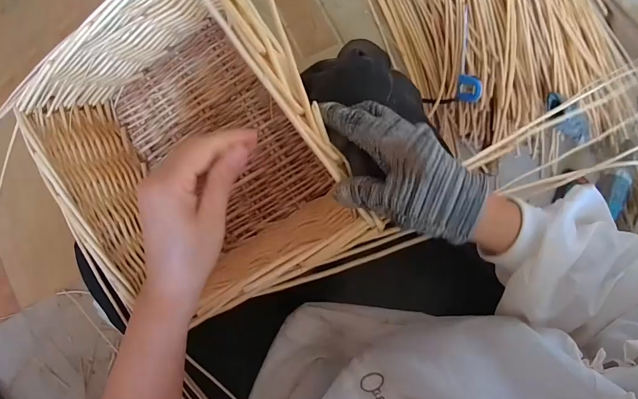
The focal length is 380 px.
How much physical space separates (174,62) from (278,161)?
0.183 m

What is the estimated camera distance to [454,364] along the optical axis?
253mm

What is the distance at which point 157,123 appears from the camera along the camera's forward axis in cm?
45.6

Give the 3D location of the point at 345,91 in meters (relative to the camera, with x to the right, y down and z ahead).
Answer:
(0.024, -0.098, 0.336)

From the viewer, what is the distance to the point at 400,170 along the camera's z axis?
250 mm

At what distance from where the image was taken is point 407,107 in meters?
0.325

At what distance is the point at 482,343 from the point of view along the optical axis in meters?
0.255

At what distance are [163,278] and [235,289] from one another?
85 mm

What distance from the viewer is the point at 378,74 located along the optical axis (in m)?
0.328

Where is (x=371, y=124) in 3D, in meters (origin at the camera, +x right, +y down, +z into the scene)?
(0.036, -0.052, 0.261)

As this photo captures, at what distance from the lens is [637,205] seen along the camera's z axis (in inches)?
30.43

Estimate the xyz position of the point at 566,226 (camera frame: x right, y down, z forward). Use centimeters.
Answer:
(17.7, 2.1, 23.3)

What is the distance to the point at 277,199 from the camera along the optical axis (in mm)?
473

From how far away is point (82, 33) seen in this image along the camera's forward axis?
0.261m
